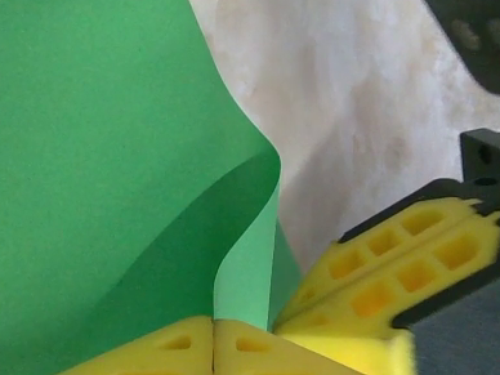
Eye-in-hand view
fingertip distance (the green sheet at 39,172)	4.5 cm
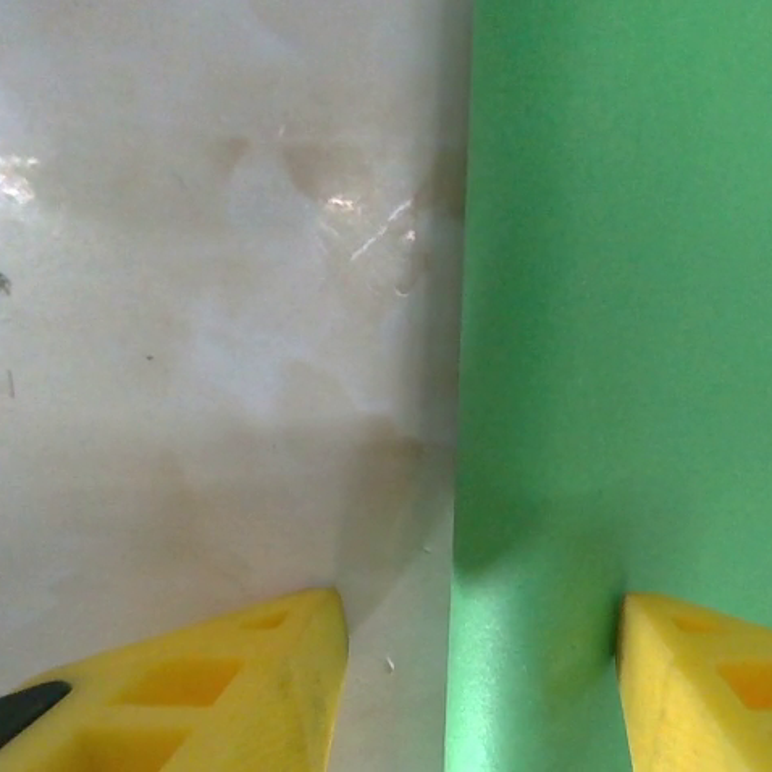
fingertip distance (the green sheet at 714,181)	7.2 cm
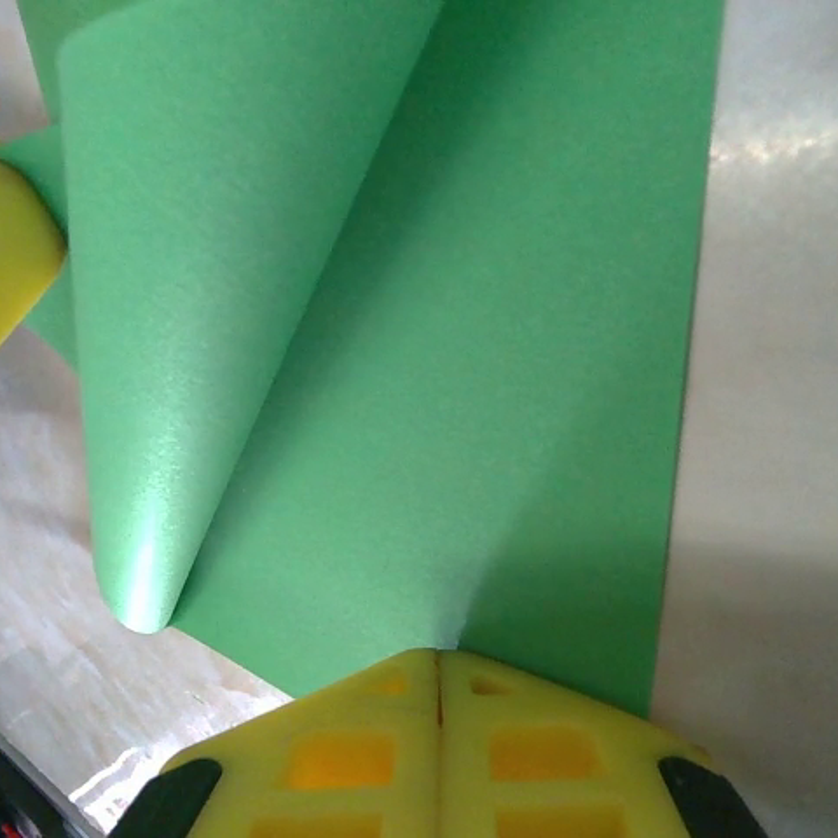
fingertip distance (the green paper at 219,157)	7.0 cm
